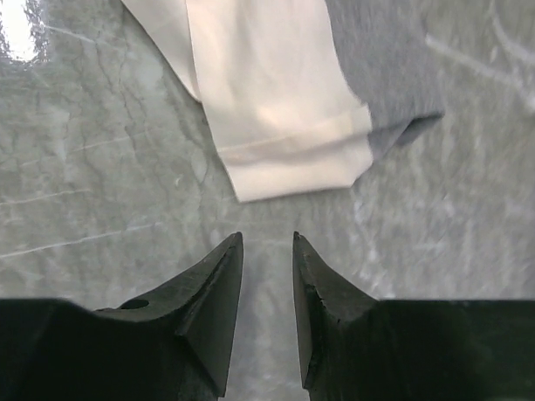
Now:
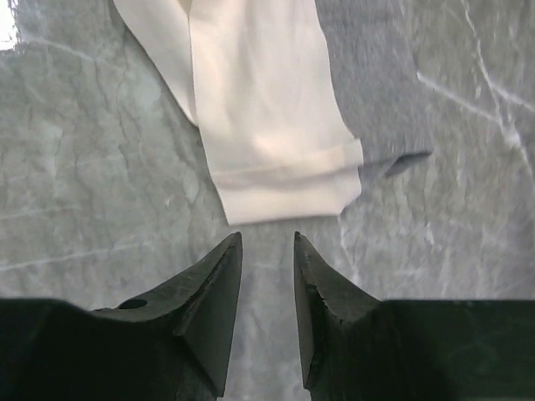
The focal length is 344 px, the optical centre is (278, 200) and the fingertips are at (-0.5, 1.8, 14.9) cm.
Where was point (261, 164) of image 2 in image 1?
[267, 137]
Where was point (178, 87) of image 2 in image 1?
[179, 64]
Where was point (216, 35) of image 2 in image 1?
[214, 7]
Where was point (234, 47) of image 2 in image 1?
[232, 19]
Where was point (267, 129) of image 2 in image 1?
[270, 100]
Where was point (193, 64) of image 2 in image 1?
[191, 37]
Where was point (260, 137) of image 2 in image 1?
[264, 108]
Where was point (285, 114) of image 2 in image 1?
[288, 83]
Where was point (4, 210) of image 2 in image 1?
[19, 195]
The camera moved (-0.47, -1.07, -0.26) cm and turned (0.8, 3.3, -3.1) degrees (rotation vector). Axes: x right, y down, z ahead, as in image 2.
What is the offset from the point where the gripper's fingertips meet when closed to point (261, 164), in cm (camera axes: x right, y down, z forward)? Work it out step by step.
In image 1: (267, 137)
Lens distortion: small
Corrected for the turn = (267, 137) rotated by (-0.8, -3.3, 3.1) degrees = (250, 141)
Disparity in y = 141 - 164 = -23 px
Pixels from centre = 141 - 200 = -59 px
Depth = (focal length × move down - pixels from centre × move ahead) / disparity = (344 × (-1.07) - (-59) × (-0.26)) / (-23) = (-368.08 - 15.34) / (-23) = -383.42 / (-23) = 16.7 cm
Right of the camera = (x - centre x) × depth / focal length = (261 - 278) × 16.7 / 344 = -0.8 cm
Down from the camera = (y - centre y) × depth / focal length = (164 - 200) × 16.7 / 344 = -1.7 cm
From the fingertips = (right, down, depth) - fingertips = (-0.8, -1.7, 16.7) - (-0.5, 1.8, 14.9) = (-0.3, -3.5, 1.8) cm
Between the fingers? no
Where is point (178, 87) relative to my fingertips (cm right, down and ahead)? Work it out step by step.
In image 1: (179, 64)
Lens distortion: small
Corrected for the turn = (179, 64) rotated by (-0.8, -3.3, 3.1) degrees = (165, 61)
Disparity in y = 61 - 87 = -26 px
Pixels from centre = 61 - 200 = -139 px
Depth = (focal length × move down - pixels from centre × move ahead) / disparity = (344 × (-1.07) - (-139) × (-0.26)) / (-26) = (-368.08 - 36.14) / (-26) = -404.22 / (-26) = 15.5 cm
Right of the camera = (x - centre x) × depth / focal length = (178 - 278) × 15.5 / 344 = -4.5 cm
Down from the camera = (y - centre y) × depth / focal length = (87 - 200) × 15.5 / 344 = -5.1 cm
From the fingertips = (right, down, depth) - fingertips = (-4.5, -5.1, 15.5) - (-0.5, 1.8, 14.9) = (-4.0, -6.9, 0.6) cm
Between the fingers? no
